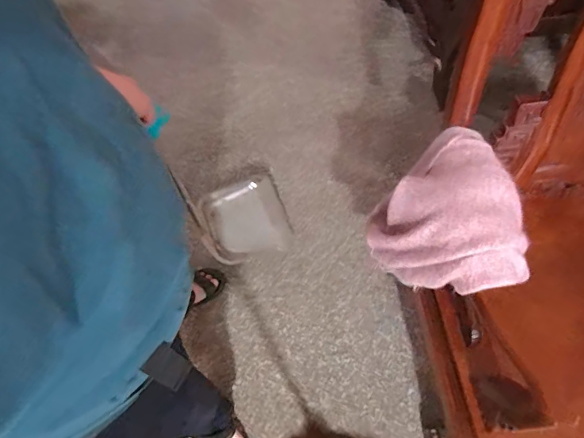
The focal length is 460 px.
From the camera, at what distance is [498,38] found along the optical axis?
0.80m

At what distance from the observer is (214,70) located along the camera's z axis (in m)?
1.96

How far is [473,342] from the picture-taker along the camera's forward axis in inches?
37.06

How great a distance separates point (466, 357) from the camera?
951mm

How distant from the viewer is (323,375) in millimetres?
1328

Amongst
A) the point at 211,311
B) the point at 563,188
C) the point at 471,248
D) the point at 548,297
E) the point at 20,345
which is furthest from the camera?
the point at 211,311

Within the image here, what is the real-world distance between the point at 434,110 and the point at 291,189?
0.64 metres

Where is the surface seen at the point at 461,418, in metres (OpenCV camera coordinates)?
(0.359, 0.421, 0.965)

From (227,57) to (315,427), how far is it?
4.997 ft

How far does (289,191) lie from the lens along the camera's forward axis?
63.55 inches

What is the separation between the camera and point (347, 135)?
174.8 centimetres

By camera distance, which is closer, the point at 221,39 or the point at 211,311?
the point at 211,311

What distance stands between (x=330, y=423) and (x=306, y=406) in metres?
0.08

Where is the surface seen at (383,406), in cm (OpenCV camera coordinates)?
(25.9, 53.1, 129.2)

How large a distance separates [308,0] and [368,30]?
312mm

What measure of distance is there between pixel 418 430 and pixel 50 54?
51.20 inches

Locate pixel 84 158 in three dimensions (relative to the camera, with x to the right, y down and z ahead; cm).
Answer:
(-13.0, -3.7, 28.5)

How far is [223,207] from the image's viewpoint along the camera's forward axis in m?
1.44

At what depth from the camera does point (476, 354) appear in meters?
0.93

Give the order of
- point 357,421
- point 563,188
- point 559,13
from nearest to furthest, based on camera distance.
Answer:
point 563,188 → point 357,421 → point 559,13

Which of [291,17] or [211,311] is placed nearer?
[211,311]

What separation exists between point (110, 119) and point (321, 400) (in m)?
1.16

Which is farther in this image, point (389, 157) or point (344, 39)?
point (344, 39)
